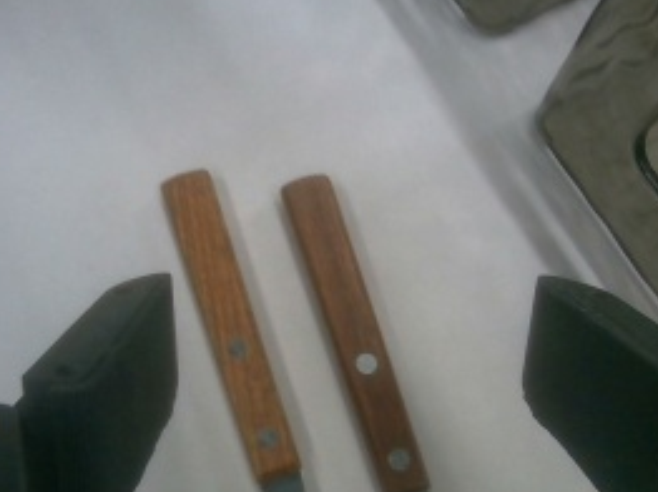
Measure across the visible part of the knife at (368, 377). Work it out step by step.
Actual span ≈ 1.3 cm
Endpoints: (347, 385), (392, 370)
Apparent span = √((392 - 347)² + (385 - 370)²) = 47 px
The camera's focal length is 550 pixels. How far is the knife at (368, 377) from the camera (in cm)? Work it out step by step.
Depth = focal length · actual span / apparent span = 550 · 1.3 / 47 = 15.2 cm
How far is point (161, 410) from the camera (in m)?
0.089
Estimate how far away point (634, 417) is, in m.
0.074
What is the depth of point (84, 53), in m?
0.202
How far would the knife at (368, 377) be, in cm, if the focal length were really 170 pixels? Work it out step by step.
Depth = focal length · actual span / apparent span = 170 · 1.3 / 47 = 4.7 cm
